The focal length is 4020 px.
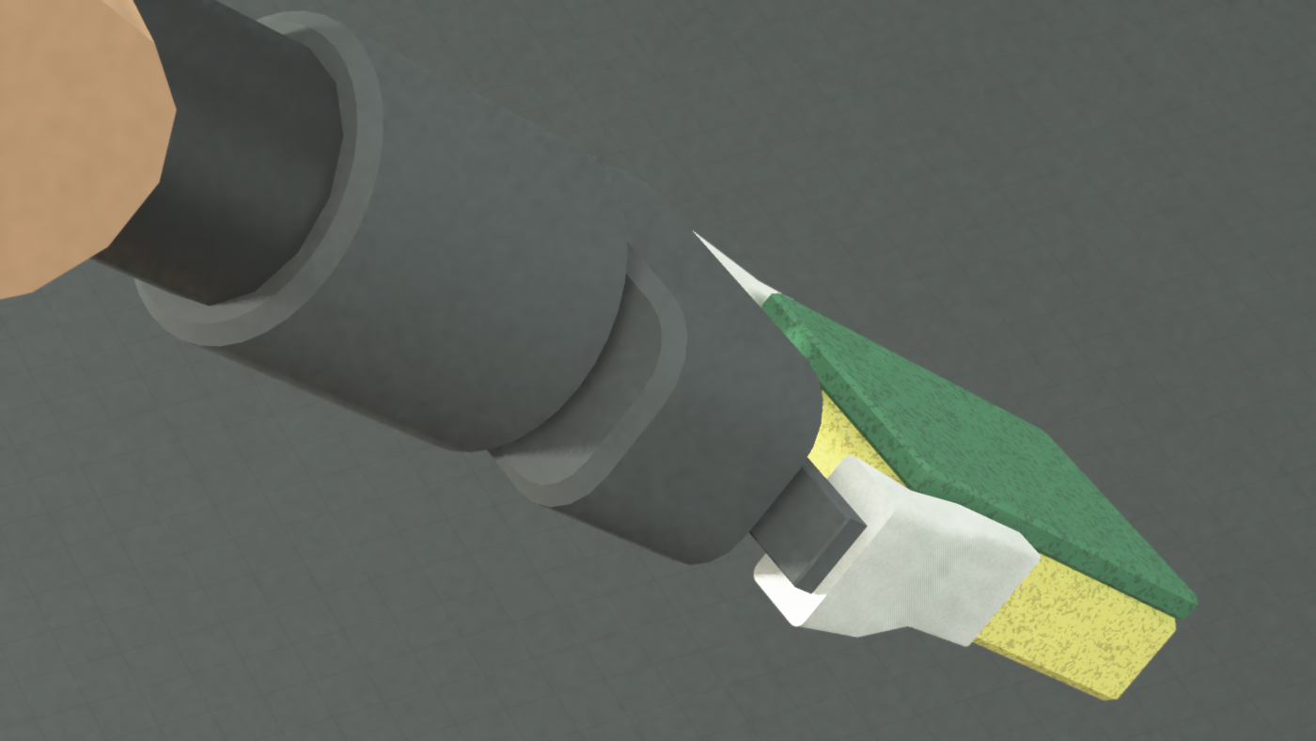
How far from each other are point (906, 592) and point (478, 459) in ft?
1.968

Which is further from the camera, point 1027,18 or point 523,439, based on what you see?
point 1027,18

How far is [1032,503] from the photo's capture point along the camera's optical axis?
0.797m

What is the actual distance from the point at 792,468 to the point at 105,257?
13.9 centimetres

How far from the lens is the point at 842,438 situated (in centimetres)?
77.8

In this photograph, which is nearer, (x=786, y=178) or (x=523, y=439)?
(x=523, y=439)

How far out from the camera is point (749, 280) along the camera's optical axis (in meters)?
0.808

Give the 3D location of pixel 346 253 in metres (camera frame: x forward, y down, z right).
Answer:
(0.654, -0.019, -0.051)

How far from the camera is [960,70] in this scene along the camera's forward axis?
1.509 meters

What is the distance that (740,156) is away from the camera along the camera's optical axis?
1.461 metres

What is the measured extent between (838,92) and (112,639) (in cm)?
38.3

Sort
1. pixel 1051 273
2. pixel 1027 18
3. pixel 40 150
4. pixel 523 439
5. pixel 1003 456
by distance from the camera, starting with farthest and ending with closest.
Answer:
pixel 1027 18, pixel 1051 273, pixel 1003 456, pixel 523 439, pixel 40 150

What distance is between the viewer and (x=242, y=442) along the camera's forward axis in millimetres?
1331

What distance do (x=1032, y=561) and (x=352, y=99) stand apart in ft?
0.613

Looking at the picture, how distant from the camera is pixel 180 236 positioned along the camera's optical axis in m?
0.644

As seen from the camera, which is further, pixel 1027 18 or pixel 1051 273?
pixel 1027 18

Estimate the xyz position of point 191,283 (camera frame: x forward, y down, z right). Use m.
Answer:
(0.658, -0.014, -0.076)

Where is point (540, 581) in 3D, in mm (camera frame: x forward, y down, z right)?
(1291, 68, -38)

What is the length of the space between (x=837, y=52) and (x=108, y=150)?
92.0 cm

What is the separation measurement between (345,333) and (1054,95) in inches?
34.03

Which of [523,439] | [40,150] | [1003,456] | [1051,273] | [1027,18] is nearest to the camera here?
[40,150]

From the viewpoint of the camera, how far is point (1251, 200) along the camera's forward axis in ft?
4.797

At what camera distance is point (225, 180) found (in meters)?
0.641
